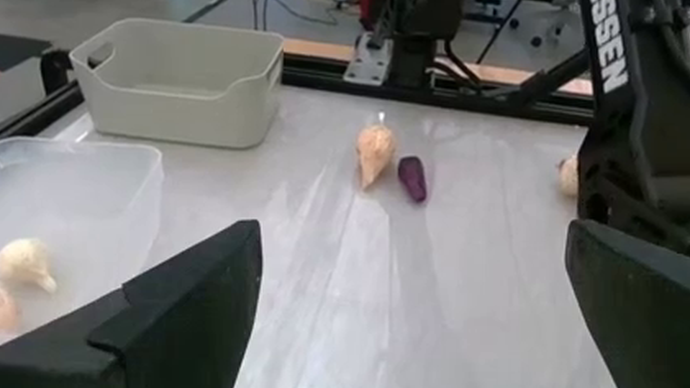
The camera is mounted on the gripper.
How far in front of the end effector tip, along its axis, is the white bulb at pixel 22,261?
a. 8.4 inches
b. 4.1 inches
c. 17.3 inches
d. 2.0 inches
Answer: a.
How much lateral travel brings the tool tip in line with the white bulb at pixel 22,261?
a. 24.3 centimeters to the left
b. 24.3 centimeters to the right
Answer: a.
